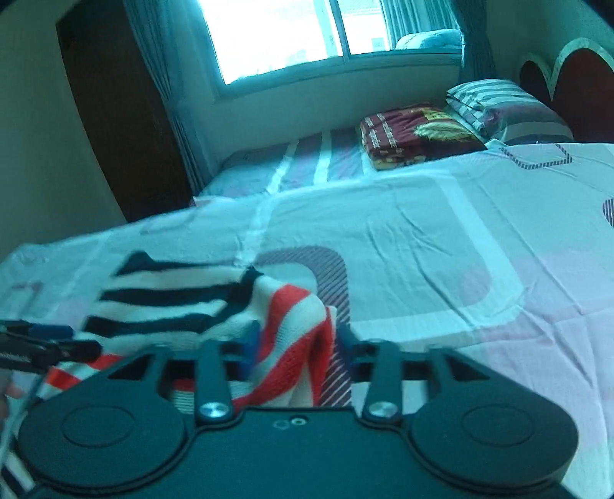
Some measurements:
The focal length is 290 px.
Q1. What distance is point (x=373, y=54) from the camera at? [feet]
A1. 4.4

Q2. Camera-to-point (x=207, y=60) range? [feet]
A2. 4.7

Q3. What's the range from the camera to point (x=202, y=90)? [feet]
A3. 4.9

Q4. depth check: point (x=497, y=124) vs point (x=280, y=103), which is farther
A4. point (x=280, y=103)

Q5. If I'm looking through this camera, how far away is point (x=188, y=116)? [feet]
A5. 5.0

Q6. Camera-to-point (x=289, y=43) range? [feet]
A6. 4.6

